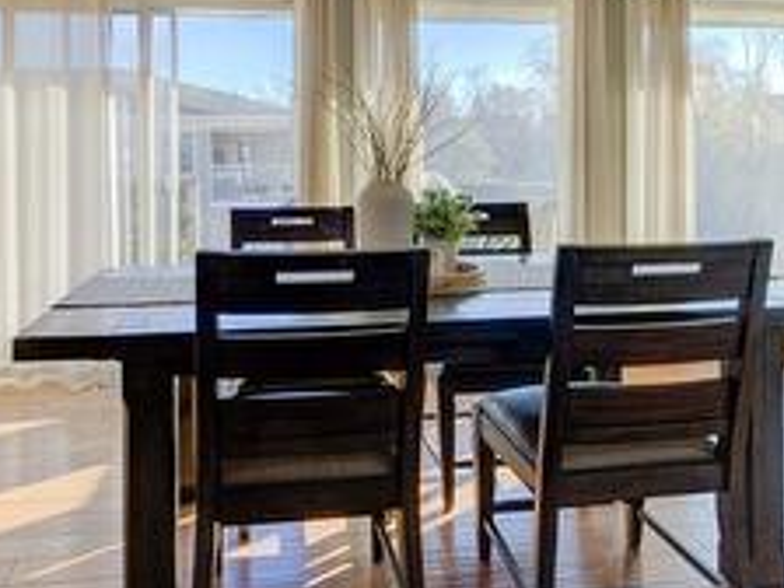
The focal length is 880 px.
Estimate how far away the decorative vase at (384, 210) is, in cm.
242.0
